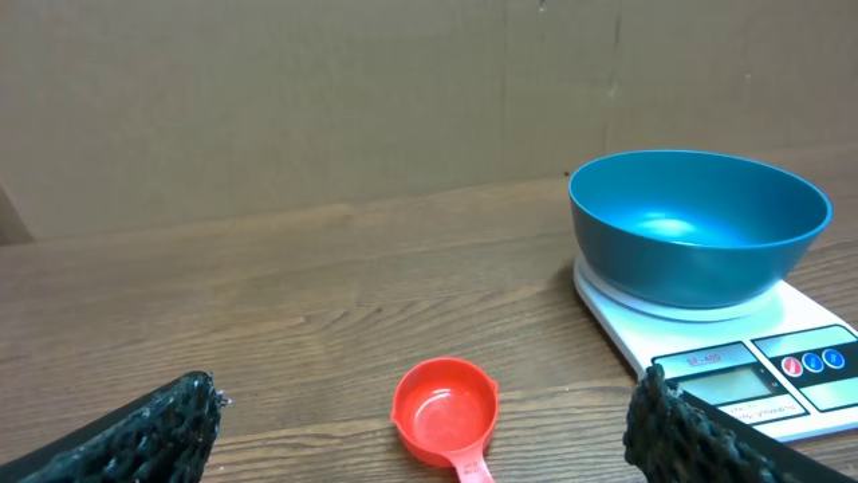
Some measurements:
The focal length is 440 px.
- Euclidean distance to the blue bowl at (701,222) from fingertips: 0.38 meters
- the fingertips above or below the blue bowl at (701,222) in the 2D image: below
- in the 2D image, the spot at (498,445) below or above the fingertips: below
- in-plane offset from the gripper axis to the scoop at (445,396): right: 0.01 meters, then down: 0.15 meters
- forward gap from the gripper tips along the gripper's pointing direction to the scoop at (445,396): 0.15 meters
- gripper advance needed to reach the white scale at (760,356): 0.15 meters
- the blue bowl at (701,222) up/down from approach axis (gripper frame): down: 0.08 meters
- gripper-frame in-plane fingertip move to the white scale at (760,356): right: 0.22 meters, then down: 0.12 meters
